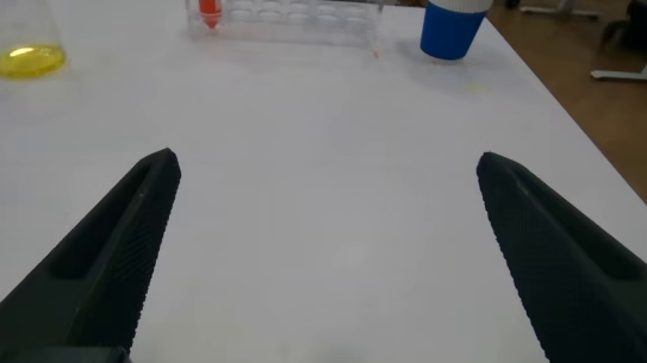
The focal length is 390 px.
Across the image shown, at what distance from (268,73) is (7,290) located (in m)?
0.322

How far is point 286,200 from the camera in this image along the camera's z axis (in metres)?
0.309

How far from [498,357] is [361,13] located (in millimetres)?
426

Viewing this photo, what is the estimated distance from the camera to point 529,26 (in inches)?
102.94

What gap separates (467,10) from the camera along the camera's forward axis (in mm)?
442

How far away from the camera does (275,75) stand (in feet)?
1.457

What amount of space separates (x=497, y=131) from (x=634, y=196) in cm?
12.7

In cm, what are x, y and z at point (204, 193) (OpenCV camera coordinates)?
(-9.6, 1.0, 30.5)

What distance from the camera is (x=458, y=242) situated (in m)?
0.298

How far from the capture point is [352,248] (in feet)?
0.929

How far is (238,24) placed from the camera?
0.502 metres

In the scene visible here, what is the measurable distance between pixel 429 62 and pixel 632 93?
2134mm

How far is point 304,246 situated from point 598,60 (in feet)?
8.896

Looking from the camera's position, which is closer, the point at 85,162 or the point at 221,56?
the point at 85,162

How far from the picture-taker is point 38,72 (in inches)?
15.54

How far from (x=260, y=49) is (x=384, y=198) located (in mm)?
279

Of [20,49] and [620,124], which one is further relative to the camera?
[620,124]

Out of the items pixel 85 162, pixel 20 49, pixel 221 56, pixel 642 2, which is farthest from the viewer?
pixel 642 2

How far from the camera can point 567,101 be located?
1.934 m

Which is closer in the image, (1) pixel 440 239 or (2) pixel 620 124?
(1) pixel 440 239

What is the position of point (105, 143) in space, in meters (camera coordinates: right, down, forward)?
(-0.196, -0.034, 0.334)

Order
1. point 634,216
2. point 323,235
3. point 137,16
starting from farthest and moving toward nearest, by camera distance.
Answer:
1. point 137,16
2. point 634,216
3. point 323,235

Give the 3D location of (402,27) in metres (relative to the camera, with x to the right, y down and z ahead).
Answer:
(0.114, -0.225, 0.572)
